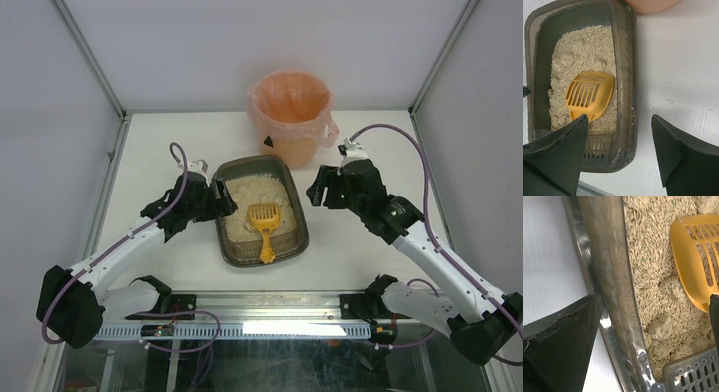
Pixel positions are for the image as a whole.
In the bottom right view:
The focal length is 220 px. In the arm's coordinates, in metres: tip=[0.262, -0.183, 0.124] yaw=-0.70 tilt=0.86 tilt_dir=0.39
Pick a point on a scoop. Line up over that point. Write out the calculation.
Scoop: at (716, 262)
Where the gripper would land: (610, 277)
Gap right in the picture: about 0.094 m
Gap up in the picture: about 0.018 m
Picture right, in the arm's axes = (cos(yaw), sin(yaw)) = (cos(-0.70), sin(-0.70)) = (0.765, -0.644)
Picture up, in the arm's axes = (-sin(yaw), cos(yaw)) = (0.644, 0.765)
Move = gap right * picture right + gap up * picture up = 0.094 * (0.765, -0.644) + 0.018 * (0.644, 0.765) = (0.084, -0.047) m
New position = tip + move = (0.262, -0.183) + (0.084, -0.047) = (0.346, -0.230) m
Distance to move = sqrt(0.084^2 + (-0.047)^2) = 0.096 m
Lined up already (within 0.02 m)? 0.096 >= 0.02, so no
